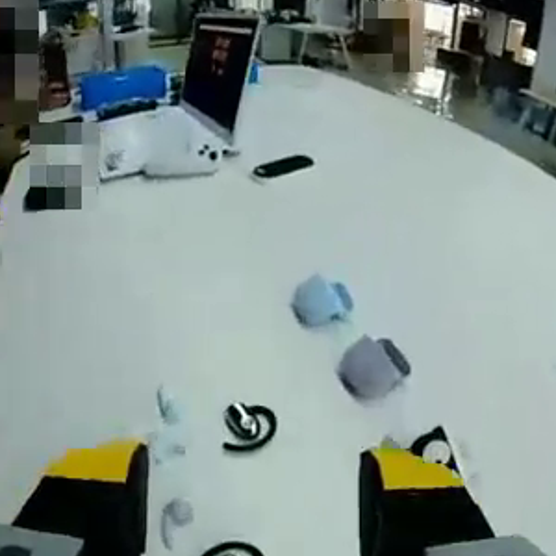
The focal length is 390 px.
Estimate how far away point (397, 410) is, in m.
0.298
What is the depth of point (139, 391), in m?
0.307
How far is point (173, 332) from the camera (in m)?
0.362
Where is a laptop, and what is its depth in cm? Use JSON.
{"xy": [219, 75], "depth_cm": 70.0}
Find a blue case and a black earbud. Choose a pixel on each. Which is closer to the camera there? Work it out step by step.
Blue case: at (323, 297), depth ≈ 37.4 cm
Black earbud: at (249, 427), depth ≈ 27.7 cm
Depths: 27.7 < 37.4
Closer to the camera: black earbud
